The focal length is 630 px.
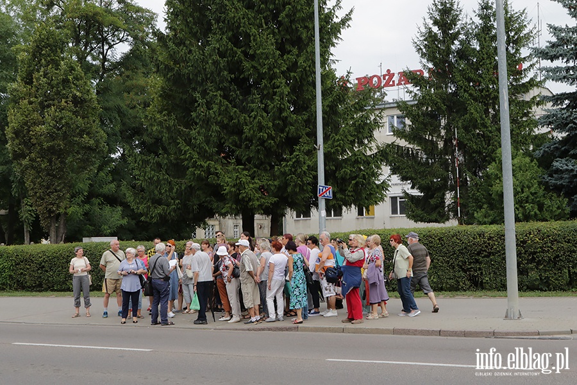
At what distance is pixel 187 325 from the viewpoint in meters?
14.4

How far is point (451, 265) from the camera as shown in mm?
18922

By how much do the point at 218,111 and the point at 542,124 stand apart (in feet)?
39.8

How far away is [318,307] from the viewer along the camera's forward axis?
15062mm

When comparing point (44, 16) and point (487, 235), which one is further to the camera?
point (44, 16)

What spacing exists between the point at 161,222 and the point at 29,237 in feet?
56.4

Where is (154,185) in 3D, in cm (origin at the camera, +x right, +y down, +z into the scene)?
(-557, -28, 2631)

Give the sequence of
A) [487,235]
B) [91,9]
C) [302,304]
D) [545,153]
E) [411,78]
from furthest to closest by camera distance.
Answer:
[91,9], [411,78], [545,153], [487,235], [302,304]

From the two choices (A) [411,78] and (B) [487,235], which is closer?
(B) [487,235]

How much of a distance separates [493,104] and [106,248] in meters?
18.3

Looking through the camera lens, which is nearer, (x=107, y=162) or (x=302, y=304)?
(x=302, y=304)

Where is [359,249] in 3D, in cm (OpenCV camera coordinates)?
(144, 117, 1286)

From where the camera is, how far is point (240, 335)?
494 inches

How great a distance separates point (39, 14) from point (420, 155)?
25229mm

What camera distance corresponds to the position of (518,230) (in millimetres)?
18281

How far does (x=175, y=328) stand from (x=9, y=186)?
28806mm

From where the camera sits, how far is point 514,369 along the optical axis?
8.22 m

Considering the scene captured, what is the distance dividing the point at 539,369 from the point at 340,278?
5.97 meters

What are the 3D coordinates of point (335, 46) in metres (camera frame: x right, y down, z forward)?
(2.00, -6.18, 26.75)

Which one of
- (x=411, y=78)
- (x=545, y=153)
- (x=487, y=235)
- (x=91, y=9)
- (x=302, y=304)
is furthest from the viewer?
(x=91, y=9)

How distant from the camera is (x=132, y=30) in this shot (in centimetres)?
4000

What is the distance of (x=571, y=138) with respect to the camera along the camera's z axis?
2289 cm

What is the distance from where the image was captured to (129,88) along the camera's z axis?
1563 inches
